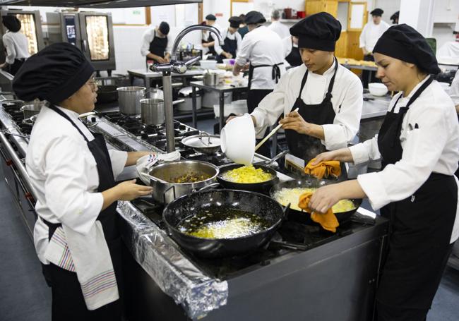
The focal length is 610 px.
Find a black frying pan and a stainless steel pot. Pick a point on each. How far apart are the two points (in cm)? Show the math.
Black frying pan: at (223, 201), depth: about 233.6 cm
Stainless steel pot: at (176, 171), depth: about 259.0 cm
Difference in the image plane: about 23.1 cm
Depth difference = 259.0 - 233.6 = 25.4 cm
Straight-line distance = sqrt(difference in the image plane^2 + depth difference^2) = sqrt(23.1^2 + 25.4^2) = 34.3 cm
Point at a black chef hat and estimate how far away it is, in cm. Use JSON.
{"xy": [52, 73], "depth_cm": 210.2}
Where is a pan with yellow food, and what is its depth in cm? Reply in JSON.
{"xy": [309, 185], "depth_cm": 251.2}
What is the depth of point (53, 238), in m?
2.24
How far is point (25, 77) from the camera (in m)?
2.10
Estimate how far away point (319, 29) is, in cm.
280.5
